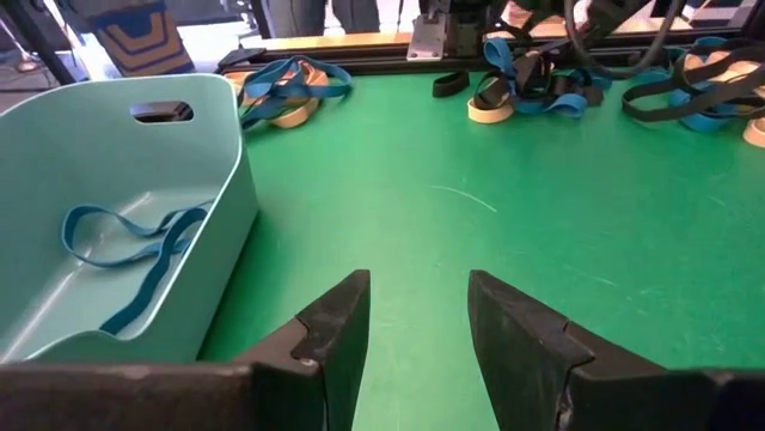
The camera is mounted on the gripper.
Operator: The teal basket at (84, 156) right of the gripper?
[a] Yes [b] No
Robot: b
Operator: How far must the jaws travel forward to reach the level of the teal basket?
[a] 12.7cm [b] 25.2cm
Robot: b
